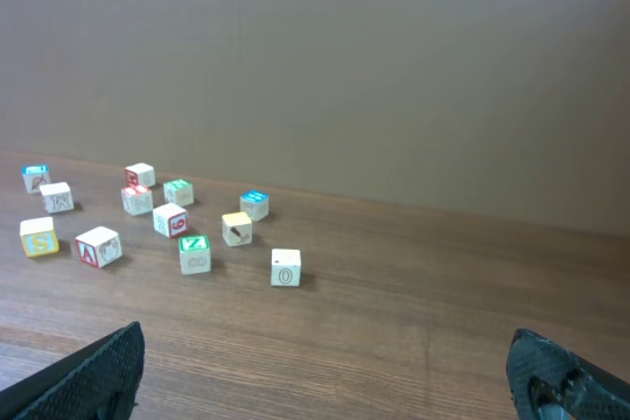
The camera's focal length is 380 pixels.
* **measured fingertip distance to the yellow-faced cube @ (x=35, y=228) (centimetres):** 44.4
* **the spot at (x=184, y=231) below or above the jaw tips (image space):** above
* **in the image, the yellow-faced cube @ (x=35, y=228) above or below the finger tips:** above
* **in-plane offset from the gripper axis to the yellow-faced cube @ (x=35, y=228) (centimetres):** 31.8 left / 11.7 down
